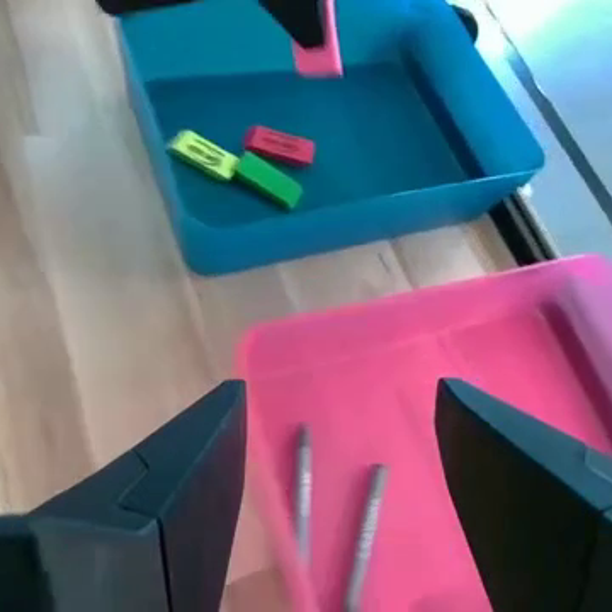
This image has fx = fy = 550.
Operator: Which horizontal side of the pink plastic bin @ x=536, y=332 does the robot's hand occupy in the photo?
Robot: left
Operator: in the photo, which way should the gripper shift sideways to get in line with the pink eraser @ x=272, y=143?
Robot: left
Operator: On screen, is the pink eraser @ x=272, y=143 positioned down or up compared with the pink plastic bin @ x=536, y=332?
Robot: up
